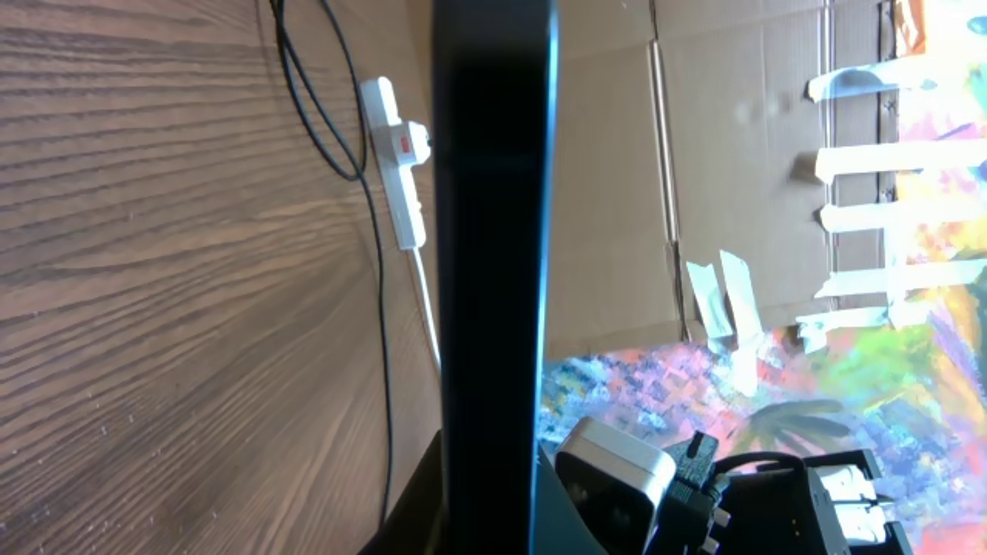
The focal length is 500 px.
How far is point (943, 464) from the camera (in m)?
1.113
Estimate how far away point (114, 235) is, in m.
0.209
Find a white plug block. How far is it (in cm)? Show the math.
Pixel: (403, 148)
Edge pixels: (384, 77), (425, 237)
Span in pixels = √((425 - 384)² + (237 - 77)²) = 165 px
Actual span ≈ 19.9 cm
Depth = focal length × actual span / span in pixels = 500 × 19.9 / 165 = 60.3 cm
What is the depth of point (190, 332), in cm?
24.3
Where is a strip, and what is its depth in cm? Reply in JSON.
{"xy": [919, 154], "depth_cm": 94.0}
